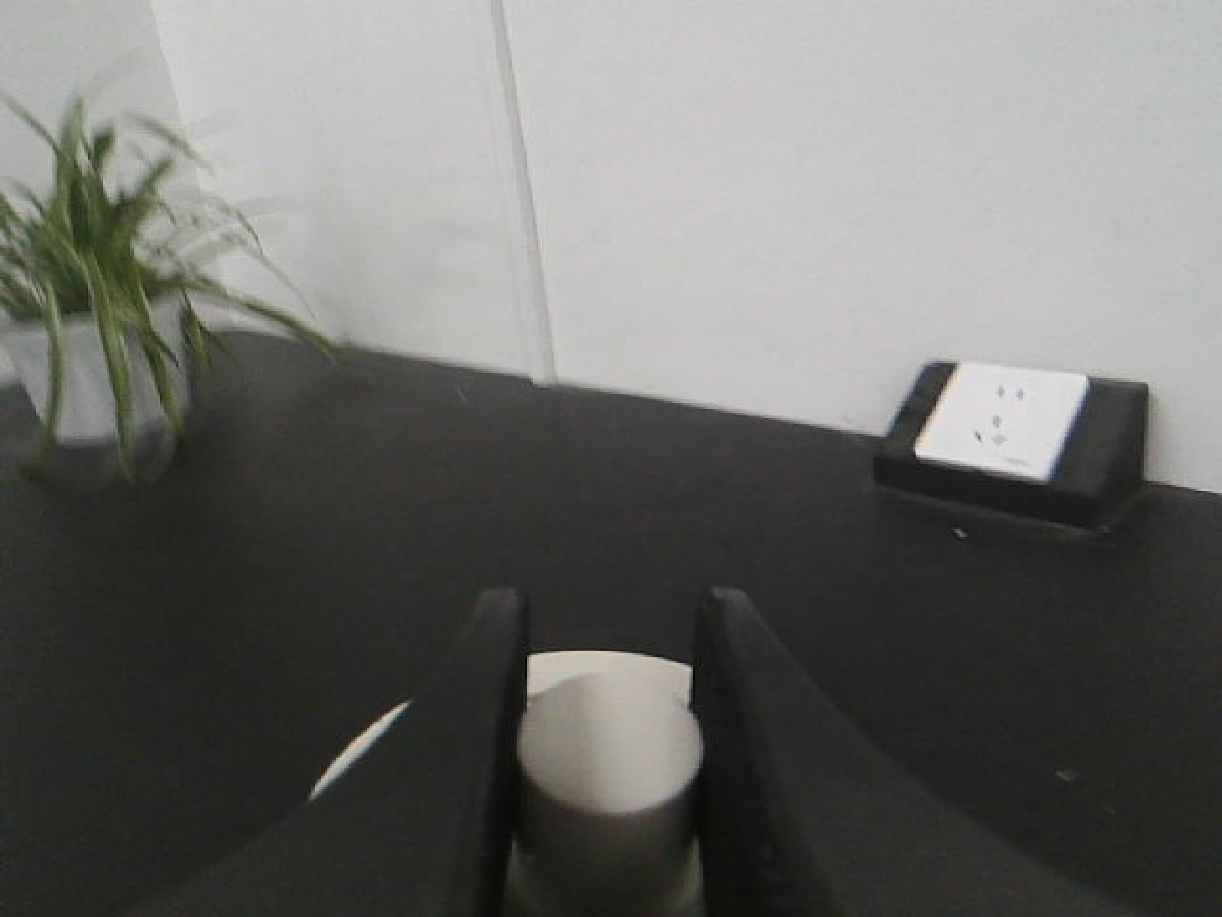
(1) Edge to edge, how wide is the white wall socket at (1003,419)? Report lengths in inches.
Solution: Around 3.4 in, I'd say.
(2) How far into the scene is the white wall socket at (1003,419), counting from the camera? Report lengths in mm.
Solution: Depth: 623 mm.
